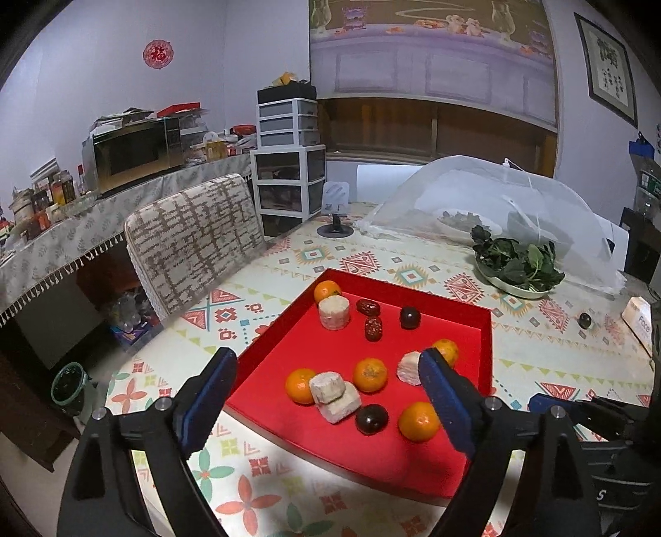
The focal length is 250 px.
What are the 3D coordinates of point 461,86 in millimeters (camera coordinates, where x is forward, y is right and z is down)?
(935, 720, -1051)

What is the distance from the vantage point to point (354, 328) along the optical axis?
0.990ft

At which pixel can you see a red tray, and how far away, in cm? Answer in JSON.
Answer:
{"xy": [483, 326], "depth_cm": 27.7}

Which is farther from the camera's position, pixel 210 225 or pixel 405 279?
pixel 210 225

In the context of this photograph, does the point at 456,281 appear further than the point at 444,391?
Yes

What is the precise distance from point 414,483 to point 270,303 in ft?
0.931

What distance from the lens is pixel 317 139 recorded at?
1.426 meters

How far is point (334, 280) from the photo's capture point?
360 millimetres

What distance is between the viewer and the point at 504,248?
1.217ft

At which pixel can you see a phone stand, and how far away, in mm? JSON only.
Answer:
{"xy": [336, 215], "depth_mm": 523}

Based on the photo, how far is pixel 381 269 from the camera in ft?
1.385

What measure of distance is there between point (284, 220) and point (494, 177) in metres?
1.298

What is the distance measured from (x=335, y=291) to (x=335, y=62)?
1577 millimetres

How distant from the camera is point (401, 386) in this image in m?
0.228

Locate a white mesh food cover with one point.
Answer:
(496, 194)

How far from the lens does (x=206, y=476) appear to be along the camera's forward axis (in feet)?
0.482

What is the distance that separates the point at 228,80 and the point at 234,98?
0.200 m

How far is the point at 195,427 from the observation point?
0.214ft

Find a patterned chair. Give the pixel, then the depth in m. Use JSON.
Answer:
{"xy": [194, 244], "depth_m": 0.544}

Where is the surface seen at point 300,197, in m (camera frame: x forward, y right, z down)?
(1.449, -0.167, -0.492)

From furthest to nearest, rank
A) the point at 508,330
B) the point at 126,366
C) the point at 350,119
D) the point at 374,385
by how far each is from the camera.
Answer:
1. the point at 350,119
2. the point at 508,330
3. the point at 126,366
4. the point at 374,385
